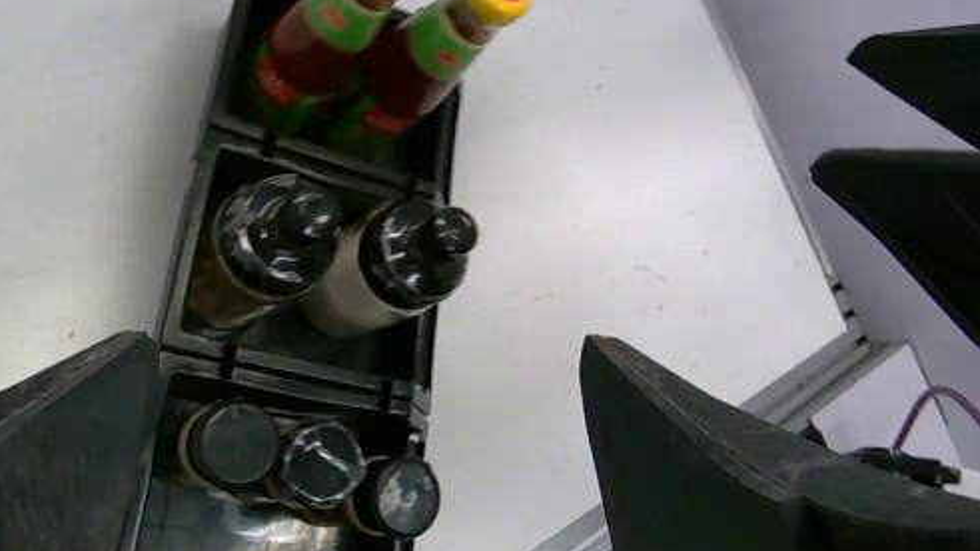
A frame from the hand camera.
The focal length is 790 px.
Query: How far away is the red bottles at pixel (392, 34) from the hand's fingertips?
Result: approximately 32.0 cm
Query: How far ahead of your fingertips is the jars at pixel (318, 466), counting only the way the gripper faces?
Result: approximately 7.7 cm
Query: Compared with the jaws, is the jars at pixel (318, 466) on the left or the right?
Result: left
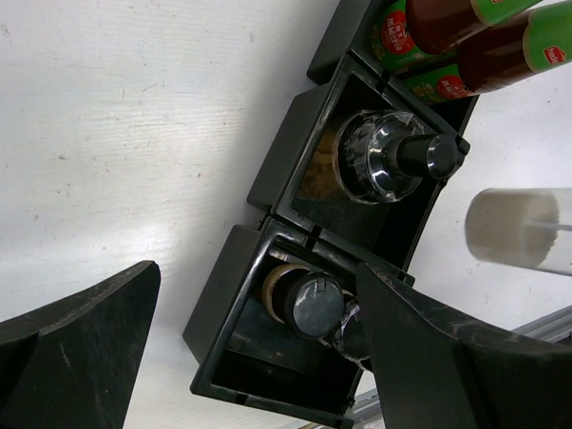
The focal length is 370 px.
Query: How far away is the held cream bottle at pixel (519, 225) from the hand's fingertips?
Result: approximately 22.8 cm
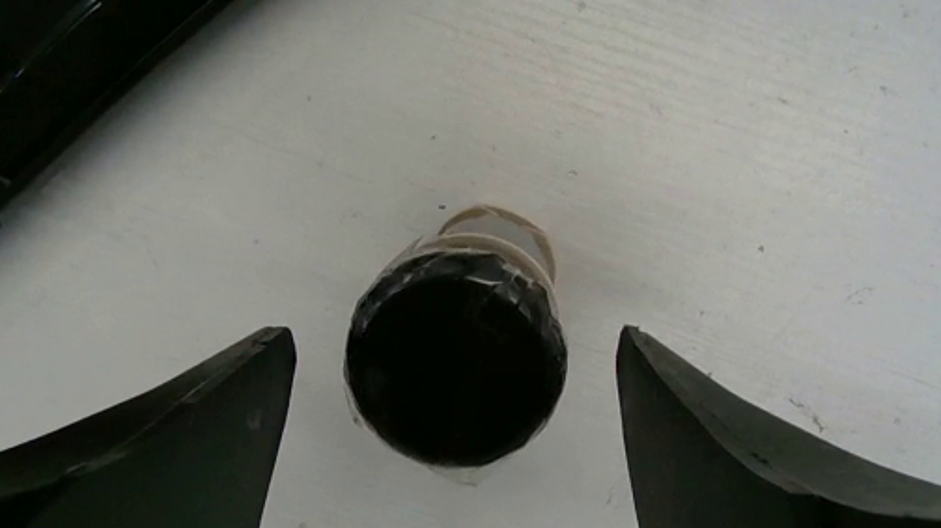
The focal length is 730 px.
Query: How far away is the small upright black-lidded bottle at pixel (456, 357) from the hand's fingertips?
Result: approximately 1.9 cm
